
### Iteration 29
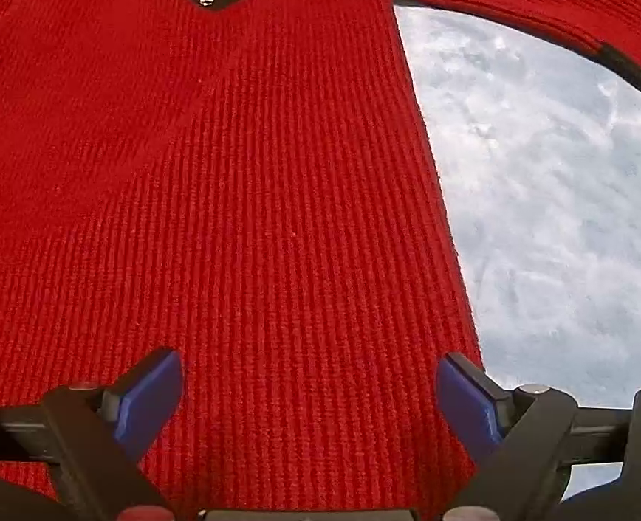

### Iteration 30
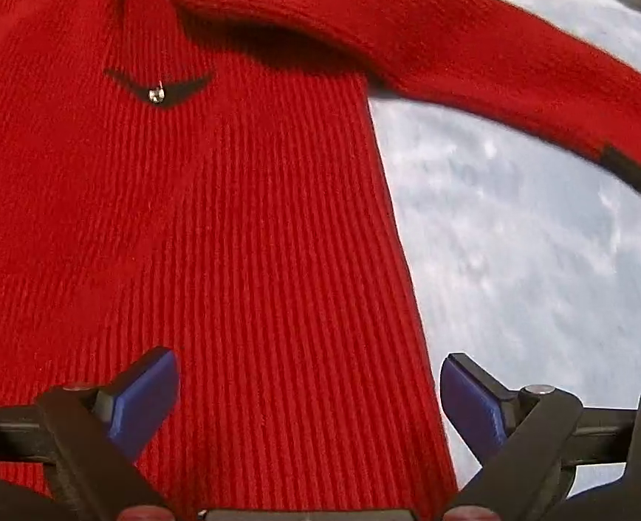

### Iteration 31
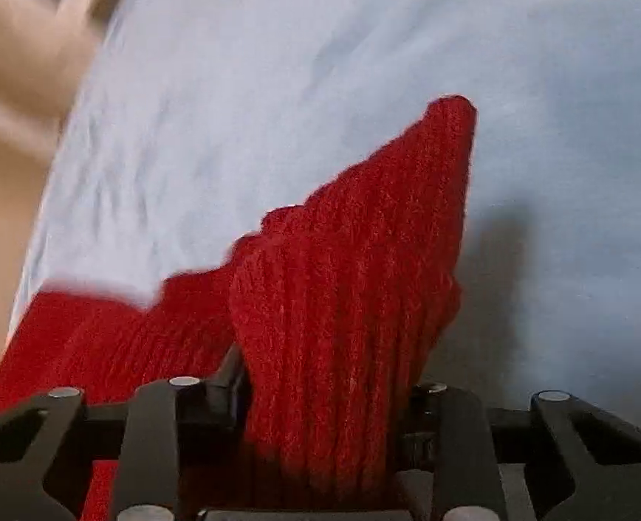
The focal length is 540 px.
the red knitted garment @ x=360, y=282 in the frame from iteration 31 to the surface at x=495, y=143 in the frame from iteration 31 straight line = 6 inches
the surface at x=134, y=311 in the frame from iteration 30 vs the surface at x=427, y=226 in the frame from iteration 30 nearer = the surface at x=134, y=311 in the frame from iteration 30
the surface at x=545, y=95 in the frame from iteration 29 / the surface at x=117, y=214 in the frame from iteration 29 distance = 10 inches
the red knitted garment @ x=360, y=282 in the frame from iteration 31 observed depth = 5 inches
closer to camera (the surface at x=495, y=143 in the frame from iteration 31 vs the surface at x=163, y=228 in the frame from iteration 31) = the surface at x=495, y=143 in the frame from iteration 31
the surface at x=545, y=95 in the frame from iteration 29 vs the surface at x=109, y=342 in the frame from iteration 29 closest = the surface at x=109, y=342 in the frame from iteration 29
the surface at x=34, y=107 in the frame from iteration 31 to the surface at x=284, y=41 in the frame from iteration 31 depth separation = 23 inches
